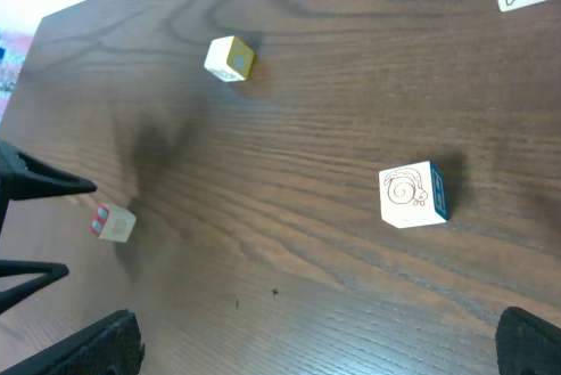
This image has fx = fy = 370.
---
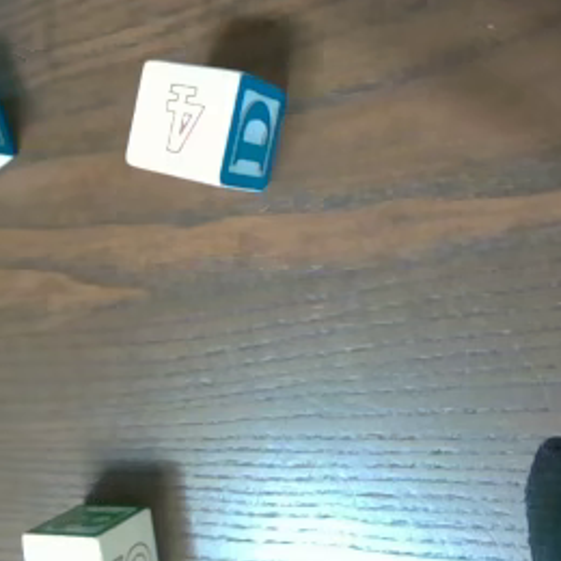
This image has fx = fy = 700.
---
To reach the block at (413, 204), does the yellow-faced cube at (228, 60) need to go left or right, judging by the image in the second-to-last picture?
right

